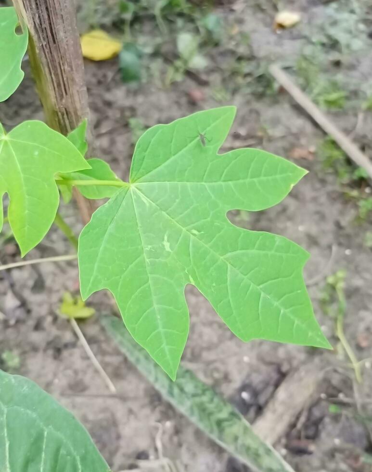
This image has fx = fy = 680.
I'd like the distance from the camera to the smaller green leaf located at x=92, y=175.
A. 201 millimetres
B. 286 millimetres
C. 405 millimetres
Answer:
B
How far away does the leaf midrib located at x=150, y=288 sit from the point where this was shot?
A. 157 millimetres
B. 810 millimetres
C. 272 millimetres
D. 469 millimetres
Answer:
C
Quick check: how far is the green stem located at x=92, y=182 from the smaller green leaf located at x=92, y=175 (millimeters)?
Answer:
12 millimetres
